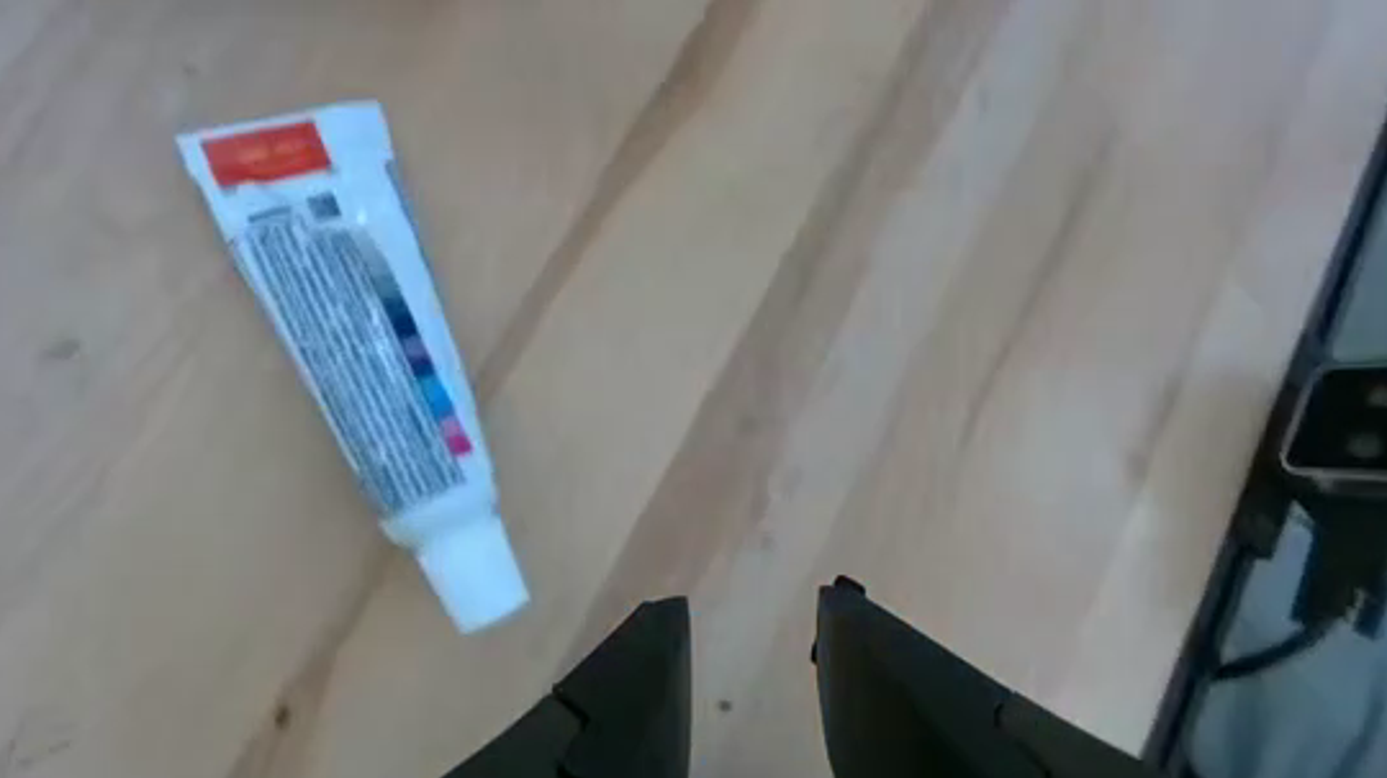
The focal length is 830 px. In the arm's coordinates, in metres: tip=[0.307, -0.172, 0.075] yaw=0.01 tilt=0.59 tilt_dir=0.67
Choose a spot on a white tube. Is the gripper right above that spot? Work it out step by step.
White tube: pixel (353, 360)
Where the gripper would land: (548, 560)
Error right in the picture ~ -0.042 m
Error up in the picture ~ 0.038 m
Picture right, in the arm's axes = (cos(yaw), sin(yaw)) = (cos(0.01), sin(0.01)) = (1.000, 0.010)
Picture up, in the arm's axes = (-sin(yaw), cos(yaw)) = (-0.010, 1.000)
Move = error right * picture right + error up * picture up = -0.042 * (1.000, 0.010) + 0.038 * (-0.010, 1.000) = (-0.042, 0.038) m
Goal = tip + move = (0.307, -0.172) + (-0.042, 0.038) = (0.265, -0.134) m
Length of the move = sqrt((-0.042)**2 + 0.038**2) = 0.057 m
Lined up (within 0.02 m)? 0.057 >= 0.02, so no
